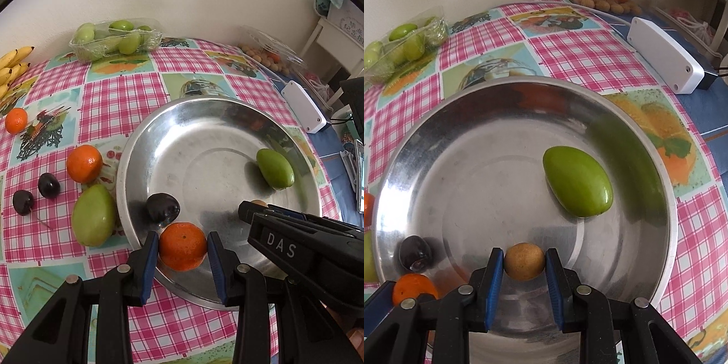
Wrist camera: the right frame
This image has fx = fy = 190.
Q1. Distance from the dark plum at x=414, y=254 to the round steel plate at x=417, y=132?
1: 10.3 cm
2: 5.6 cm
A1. 1

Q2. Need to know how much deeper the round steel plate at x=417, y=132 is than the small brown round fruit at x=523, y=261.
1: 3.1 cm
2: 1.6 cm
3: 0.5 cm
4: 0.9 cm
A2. 1

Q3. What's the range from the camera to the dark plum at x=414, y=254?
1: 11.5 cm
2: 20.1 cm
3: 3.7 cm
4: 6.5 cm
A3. 1

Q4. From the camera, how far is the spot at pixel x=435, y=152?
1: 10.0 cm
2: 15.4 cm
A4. 2

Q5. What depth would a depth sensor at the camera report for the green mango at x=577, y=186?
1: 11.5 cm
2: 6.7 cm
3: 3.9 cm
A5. 1

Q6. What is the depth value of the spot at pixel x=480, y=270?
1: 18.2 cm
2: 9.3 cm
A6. 2

